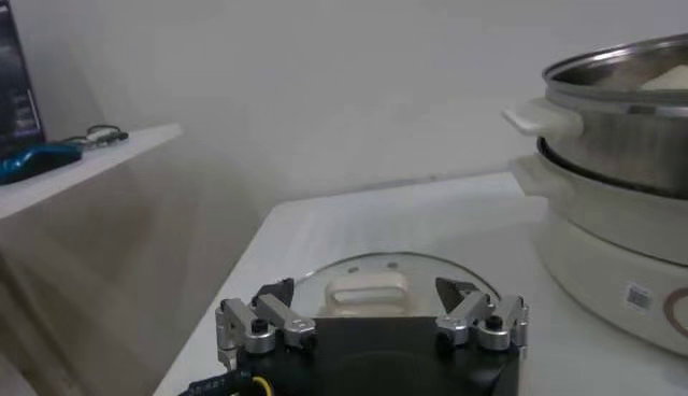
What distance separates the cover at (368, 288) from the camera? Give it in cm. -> 36.4
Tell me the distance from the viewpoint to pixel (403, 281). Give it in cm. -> 36.3
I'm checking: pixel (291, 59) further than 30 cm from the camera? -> Yes
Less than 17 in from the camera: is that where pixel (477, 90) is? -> No
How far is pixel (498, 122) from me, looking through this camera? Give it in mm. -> 666
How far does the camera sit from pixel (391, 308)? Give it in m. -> 0.365
